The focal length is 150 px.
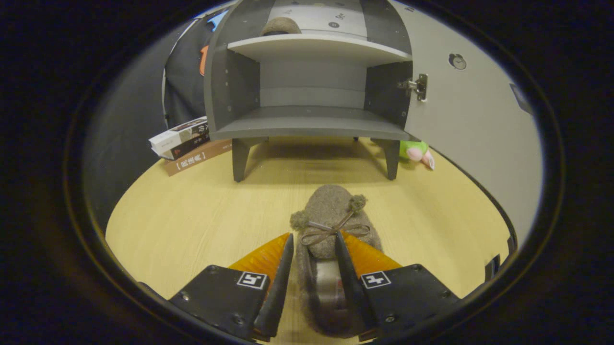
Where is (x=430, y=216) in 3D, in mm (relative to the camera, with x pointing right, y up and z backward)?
(227, -94, -215)

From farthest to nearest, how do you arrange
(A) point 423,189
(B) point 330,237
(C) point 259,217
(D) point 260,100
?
1. (D) point 260,100
2. (A) point 423,189
3. (C) point 259,217
4. (B) point 330,237

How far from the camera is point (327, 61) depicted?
1.098 feet

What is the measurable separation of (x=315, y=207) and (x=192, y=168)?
352mm

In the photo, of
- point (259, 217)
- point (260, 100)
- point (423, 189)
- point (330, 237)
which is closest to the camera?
point (330, 237)

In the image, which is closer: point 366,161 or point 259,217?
point 259,217

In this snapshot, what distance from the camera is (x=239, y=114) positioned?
28.1 centimetres

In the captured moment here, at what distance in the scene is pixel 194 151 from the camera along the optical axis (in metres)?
0.339

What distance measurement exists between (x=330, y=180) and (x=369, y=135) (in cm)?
12.8

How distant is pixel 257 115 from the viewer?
0.291 meters

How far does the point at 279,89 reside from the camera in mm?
414

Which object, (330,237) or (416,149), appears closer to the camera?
(330,237)

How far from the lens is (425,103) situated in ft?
0.539

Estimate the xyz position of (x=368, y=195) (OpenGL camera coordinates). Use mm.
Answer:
(105, -45, -269)

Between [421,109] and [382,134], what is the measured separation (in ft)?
0.294

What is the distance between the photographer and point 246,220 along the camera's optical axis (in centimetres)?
20.2

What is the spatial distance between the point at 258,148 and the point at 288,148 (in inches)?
3.37

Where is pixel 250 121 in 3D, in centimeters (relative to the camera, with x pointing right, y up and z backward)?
(-10.9, 10.6, -24.4)

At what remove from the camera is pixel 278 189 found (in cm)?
27.2

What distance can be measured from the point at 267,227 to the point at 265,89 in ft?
1.489

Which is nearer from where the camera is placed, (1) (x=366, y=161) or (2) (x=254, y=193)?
(2) (x=254, y=193)

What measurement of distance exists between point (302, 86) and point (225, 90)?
283 mm

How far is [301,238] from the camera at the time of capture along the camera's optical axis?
6.06 inches
